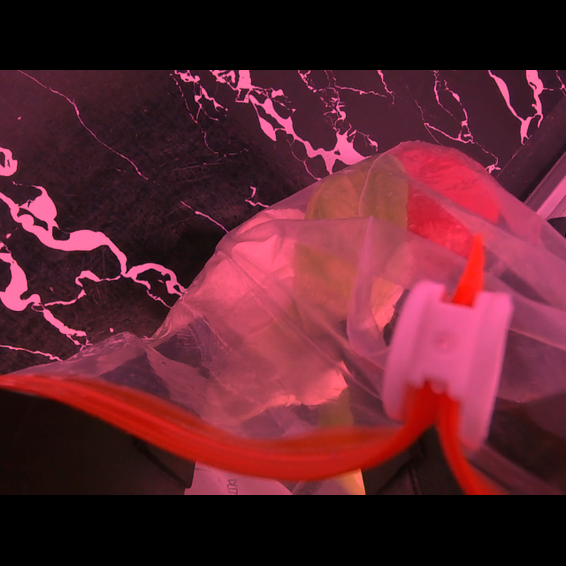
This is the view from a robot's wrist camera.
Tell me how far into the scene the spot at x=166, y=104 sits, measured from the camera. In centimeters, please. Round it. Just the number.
20
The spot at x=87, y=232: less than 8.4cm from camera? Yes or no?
no
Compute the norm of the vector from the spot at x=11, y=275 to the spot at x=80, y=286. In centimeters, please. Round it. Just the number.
4
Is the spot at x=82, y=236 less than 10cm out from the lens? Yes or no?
no
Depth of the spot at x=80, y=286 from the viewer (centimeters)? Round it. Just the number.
20
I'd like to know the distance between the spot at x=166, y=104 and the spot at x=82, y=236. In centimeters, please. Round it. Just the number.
9
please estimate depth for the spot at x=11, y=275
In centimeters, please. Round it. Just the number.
19
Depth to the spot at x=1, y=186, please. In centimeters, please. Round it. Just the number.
19
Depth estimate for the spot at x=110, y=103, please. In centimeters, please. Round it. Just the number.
19
